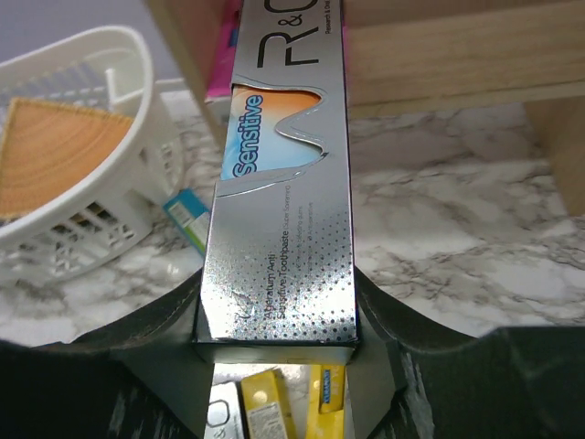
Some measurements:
Comparing the surface at [136, 153] and the surface at [449, 369], the smaller distance from the camera belongs to the surface at [449, 369].
Between the surface at [214, 253] and the surface at [536, 45], the greater distance from the camera belongs to the surface at [536, 45].
From the lens, the surface at [168, 395] is about eight centimetres away.
